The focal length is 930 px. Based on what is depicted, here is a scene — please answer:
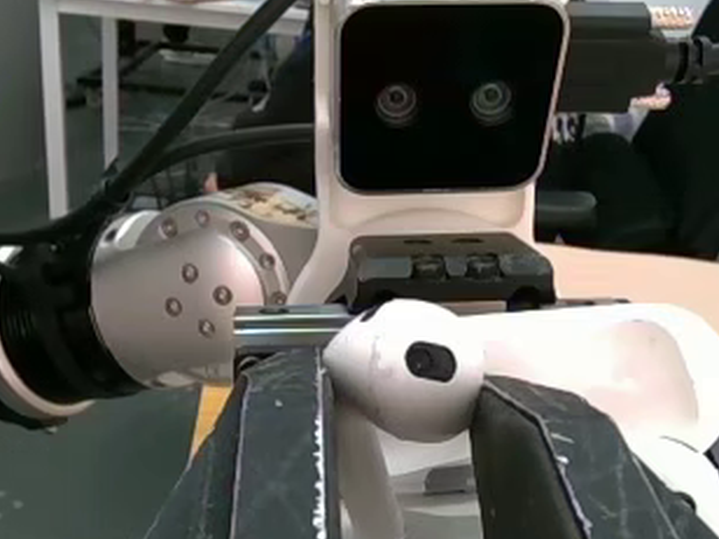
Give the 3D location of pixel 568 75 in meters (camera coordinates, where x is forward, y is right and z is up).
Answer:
(0.193, 0.043, 0.039)

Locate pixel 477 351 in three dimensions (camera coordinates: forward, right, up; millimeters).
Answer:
(98, 13, -9)

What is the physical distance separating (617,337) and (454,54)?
0.07 meters

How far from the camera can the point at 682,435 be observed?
4.61 inches

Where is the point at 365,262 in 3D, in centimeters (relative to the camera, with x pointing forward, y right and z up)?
(17.6, 0.1, 0.1)

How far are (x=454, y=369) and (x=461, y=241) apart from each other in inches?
3.55

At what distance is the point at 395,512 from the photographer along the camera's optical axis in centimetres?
12.2

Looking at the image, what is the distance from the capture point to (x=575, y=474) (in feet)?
0.24

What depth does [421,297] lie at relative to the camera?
17.2 centimetres

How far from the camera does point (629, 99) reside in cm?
19.9

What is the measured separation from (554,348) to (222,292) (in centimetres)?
17.0

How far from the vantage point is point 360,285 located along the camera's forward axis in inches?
6.73

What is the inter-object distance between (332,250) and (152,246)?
10.4cm

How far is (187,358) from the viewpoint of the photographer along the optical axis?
29.2cm

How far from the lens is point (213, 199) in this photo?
0.28m

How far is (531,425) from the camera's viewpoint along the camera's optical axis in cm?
8.1

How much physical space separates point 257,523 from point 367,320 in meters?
0.04

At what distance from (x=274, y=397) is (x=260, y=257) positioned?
19.4cm
